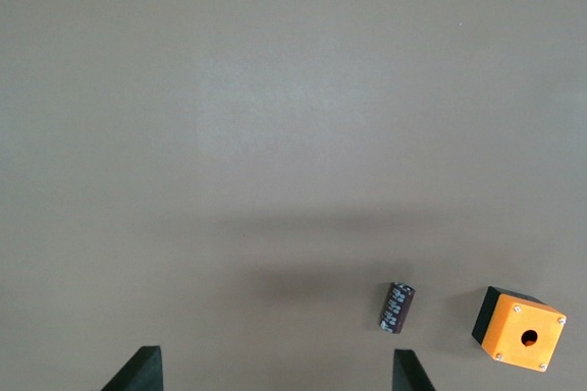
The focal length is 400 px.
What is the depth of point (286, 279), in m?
0.53
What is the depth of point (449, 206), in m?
0.52
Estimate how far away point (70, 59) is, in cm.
47.9
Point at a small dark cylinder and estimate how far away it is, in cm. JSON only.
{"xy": [395, 308], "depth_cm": 51.2}
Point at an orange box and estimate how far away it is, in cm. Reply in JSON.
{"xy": [518, 329], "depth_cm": 47.9}
